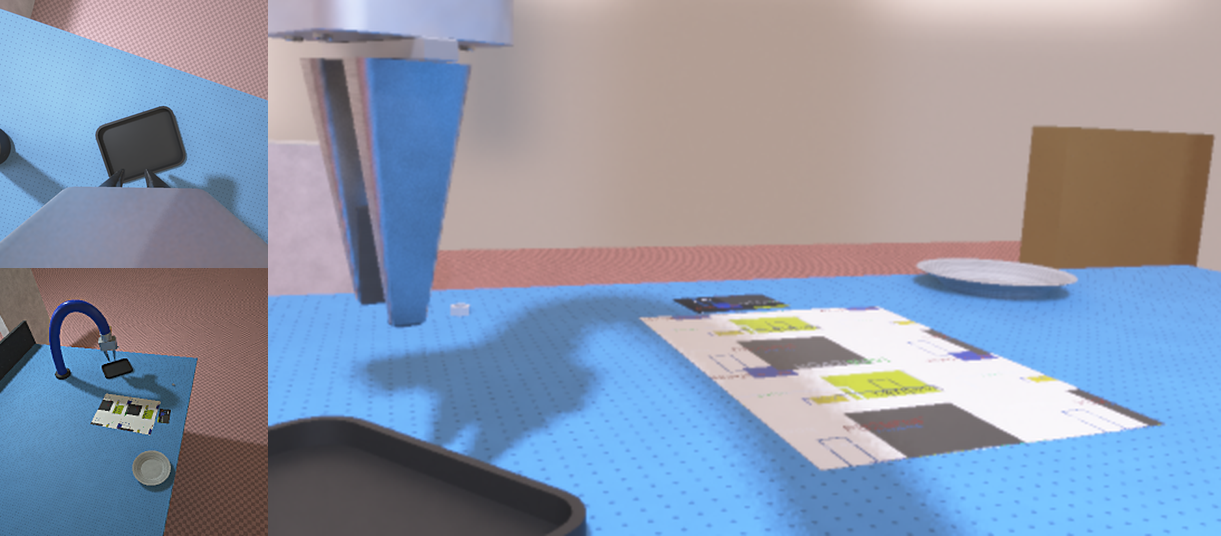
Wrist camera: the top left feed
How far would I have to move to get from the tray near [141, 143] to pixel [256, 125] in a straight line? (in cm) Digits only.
26
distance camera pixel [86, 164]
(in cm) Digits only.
23
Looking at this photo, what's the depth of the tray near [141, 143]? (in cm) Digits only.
22
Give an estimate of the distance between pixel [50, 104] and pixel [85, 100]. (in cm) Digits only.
7
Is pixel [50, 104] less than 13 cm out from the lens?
no
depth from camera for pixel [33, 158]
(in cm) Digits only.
22
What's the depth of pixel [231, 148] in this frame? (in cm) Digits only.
23
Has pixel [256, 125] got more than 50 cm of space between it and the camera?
no
